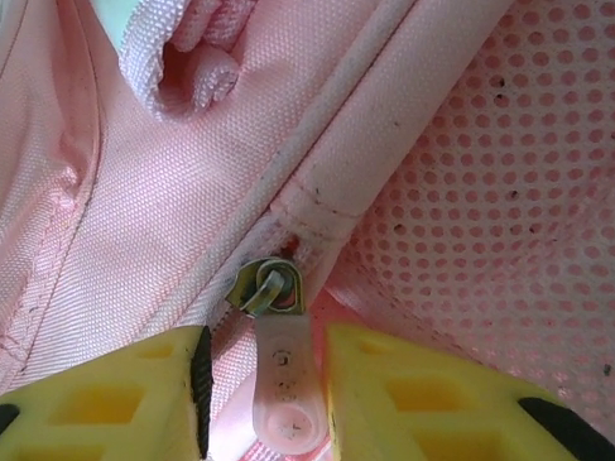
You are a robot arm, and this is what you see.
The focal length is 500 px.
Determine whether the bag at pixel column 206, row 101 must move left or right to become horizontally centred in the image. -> right
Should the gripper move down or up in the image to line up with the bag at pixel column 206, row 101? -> up
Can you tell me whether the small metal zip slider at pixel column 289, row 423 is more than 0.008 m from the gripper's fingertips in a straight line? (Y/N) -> Y
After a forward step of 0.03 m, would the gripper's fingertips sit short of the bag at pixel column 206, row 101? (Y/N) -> N
